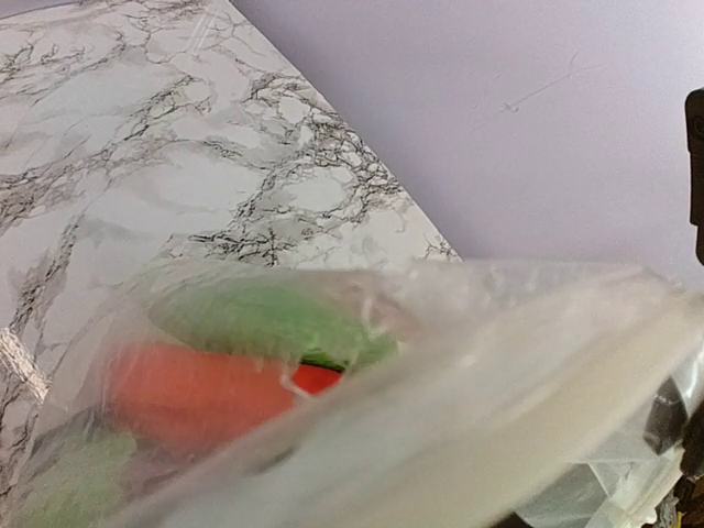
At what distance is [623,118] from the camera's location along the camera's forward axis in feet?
1.161

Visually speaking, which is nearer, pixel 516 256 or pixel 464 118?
pixel 464 118

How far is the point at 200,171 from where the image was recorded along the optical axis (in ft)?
0.971

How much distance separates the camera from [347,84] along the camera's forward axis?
1.591 feet

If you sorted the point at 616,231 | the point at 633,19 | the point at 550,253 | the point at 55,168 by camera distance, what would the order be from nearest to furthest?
1. the point at 55,168
2. the point at 633,19
3. the point at 616,231
4. the point at 550,253

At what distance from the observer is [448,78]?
1.407 feet

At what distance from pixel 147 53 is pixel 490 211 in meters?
0.478

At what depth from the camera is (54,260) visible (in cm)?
18.8

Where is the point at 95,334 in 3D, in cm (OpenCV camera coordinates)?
(-16.6, 4.0, 19.1)

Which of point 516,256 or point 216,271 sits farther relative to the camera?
point 516,256

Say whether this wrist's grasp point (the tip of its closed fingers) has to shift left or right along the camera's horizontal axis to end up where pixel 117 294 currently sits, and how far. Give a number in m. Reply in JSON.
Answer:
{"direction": "left", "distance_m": 0.162}

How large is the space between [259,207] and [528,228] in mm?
370

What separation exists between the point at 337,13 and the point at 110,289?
454 millimetres

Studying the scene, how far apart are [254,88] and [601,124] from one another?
16.81 inches

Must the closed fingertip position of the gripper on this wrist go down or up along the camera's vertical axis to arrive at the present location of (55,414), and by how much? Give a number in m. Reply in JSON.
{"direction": "down", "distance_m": 0.029}

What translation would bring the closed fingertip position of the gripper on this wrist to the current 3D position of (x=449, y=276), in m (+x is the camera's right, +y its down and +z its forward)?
(0.111, -0.047, 0.360)

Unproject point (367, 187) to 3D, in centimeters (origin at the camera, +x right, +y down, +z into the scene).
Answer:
(1.1, -10.1, 44.2)

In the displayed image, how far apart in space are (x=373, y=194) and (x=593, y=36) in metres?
0.344

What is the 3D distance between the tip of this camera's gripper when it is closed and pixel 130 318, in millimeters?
193

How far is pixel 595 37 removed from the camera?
12.58 inches

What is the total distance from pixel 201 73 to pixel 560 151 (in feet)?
1.454

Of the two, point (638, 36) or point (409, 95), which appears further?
point (409, 95)

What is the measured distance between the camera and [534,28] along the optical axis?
348 millimetres

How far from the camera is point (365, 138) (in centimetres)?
51.5

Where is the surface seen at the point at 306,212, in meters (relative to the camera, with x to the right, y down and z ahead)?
(-0.051, -0.057, 0.358)

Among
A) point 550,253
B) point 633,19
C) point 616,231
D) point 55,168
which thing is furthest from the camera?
point 550,253

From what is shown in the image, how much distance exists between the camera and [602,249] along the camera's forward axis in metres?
0.454
